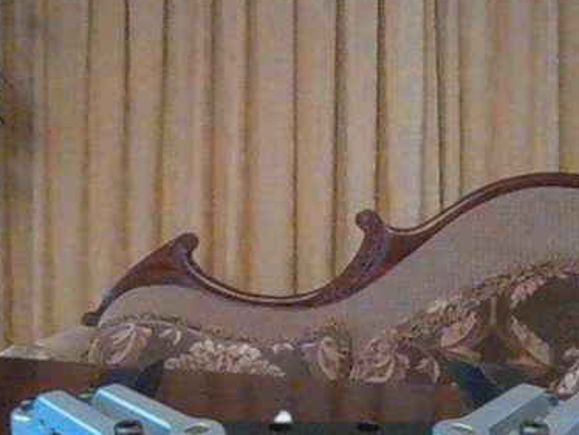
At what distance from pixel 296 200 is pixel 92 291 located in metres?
0.96

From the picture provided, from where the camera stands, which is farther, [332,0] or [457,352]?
[332,0]

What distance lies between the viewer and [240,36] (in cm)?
236.6

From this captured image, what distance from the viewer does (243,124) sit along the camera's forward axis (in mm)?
2365

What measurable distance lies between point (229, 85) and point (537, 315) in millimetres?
1461

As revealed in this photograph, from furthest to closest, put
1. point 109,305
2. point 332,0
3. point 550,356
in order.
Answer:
point 332,0, point 109,305, point 550,356

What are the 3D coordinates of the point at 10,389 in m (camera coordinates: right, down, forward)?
(-0.267, 0.165, 0.569)

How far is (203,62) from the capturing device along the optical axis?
2.40 metres

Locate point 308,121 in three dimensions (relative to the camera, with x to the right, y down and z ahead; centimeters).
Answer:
(7.4, -36.6, 232.3)

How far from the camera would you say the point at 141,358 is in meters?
1.57

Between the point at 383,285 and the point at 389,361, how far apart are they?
32.4 centimetres

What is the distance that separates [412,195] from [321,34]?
2.300 feet

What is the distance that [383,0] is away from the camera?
7.387 feet

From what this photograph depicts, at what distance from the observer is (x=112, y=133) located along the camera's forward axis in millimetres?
2491

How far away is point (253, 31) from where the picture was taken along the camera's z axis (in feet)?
7.75

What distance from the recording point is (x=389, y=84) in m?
2.24

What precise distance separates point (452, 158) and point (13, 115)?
181.7cm

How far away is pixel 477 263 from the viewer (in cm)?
164.6

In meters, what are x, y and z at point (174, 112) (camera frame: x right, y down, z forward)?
(-0.462, -0.422, 2.433)

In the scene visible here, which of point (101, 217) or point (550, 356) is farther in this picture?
point (101, 217)

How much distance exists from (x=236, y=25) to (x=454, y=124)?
91.9 centimetres

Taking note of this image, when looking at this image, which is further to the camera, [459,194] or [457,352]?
[459,194]

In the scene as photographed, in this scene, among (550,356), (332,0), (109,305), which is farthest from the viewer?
(332,0)
